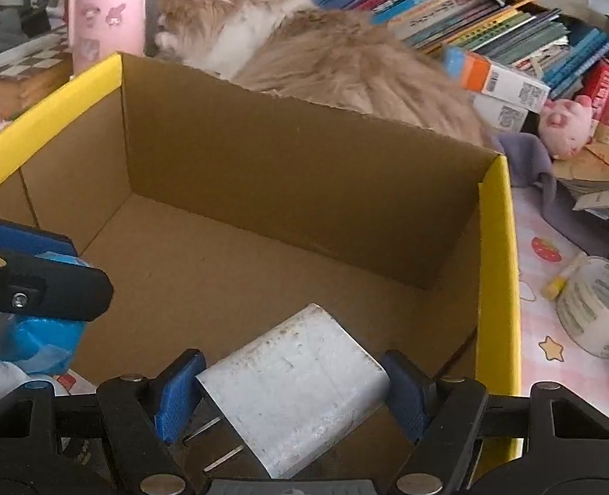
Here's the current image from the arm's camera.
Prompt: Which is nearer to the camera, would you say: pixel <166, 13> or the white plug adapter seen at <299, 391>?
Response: the white plug adapter seen at <299, 391>

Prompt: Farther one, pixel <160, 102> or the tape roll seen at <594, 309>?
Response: the tape roll seen at <594, 309>

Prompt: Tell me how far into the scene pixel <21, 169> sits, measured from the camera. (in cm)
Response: 18.6 centimeters

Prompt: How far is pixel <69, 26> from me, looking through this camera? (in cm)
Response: 37.3 centimeters

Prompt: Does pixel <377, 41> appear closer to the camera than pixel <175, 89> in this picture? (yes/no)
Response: no

